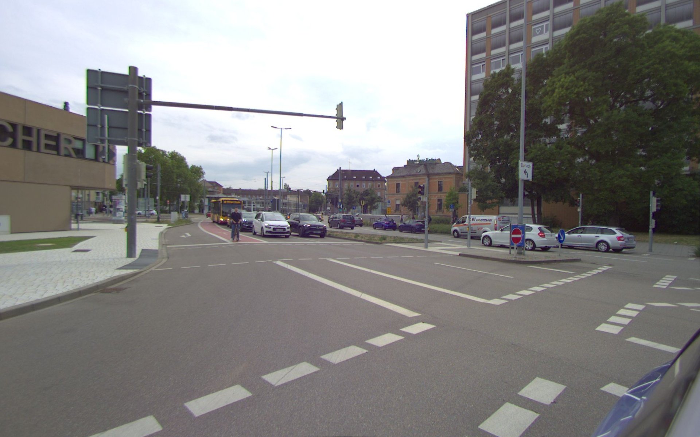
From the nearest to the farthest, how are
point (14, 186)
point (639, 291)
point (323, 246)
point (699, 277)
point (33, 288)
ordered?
1. point (33, 288)
2. point (639, 291)
3. point (699, 277)
4. point (323, 246)
5. point (14, 186)

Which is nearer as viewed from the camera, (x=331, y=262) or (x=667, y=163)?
(x=331, y=262)

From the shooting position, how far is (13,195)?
66.7 feet

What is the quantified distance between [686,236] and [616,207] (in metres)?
6.04

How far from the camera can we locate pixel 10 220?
19.7 meters

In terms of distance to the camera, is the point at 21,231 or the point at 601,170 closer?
the point at 21,231

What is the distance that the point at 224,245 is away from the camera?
16.2 m

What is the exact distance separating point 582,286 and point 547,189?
2731cm

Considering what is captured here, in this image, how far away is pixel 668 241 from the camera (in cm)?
2522

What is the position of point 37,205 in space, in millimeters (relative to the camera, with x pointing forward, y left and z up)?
(21605, 18397, 510)

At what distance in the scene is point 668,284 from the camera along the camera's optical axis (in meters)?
9.20

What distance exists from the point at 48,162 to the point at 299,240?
1634 cm

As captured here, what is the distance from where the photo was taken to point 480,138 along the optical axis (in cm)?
3691

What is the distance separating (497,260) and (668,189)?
24526mm

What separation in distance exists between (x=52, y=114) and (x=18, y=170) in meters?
4.09

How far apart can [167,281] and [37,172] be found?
20.2 meters

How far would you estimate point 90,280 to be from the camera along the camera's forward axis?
7.44 m

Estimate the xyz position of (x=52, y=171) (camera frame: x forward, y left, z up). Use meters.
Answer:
(22.45, 18.18, 2.54)

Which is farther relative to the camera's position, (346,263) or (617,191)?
(617,191)

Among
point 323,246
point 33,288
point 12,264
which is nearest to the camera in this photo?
point 33,288

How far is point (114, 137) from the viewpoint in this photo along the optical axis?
40.0ft

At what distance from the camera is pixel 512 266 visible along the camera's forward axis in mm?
11647

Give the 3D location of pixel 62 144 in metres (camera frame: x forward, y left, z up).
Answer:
(23.09, 18.03, 4.28)
